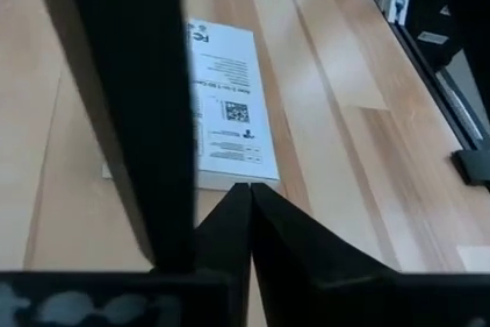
the white box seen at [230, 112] forward separation from the fingertips along the tool axis:
0.100 m
the white box side-to-side offset from the fingertips:
0.004 m left
